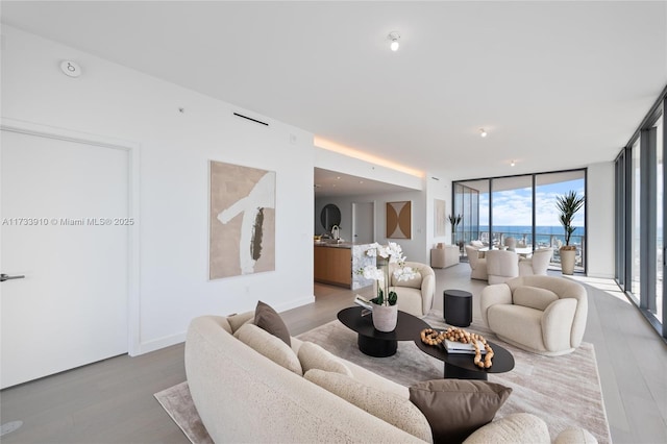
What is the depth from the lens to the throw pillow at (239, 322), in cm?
224.2
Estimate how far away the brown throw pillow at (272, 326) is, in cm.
202.3
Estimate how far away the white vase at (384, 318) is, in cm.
280.9
